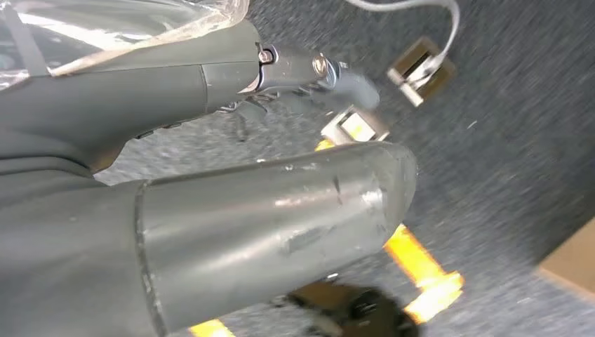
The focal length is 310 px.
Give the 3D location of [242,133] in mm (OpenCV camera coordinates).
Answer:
(-130, -88, 710)

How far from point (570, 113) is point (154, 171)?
981mm

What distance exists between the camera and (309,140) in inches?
28.79

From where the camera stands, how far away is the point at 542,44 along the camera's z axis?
0.695 metres

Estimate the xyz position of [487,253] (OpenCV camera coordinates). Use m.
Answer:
(0.445, 0.195, 0.709)

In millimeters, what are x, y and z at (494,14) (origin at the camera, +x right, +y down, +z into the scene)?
(448, -357, 685)

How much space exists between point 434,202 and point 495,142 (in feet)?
0.643

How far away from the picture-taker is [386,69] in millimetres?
725

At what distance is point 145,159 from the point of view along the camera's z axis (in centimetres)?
69.1

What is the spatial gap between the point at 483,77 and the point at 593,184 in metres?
0.372

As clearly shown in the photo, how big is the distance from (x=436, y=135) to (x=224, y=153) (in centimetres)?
49.0

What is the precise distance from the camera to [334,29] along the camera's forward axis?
71.3 centimetres

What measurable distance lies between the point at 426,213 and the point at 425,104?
255mm

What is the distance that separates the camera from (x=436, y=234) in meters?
0.724

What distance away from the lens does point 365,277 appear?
70.4cm

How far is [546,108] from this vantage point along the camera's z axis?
703 millimetres

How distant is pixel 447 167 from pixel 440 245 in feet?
0.612

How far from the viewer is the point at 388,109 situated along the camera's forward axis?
0.719 m
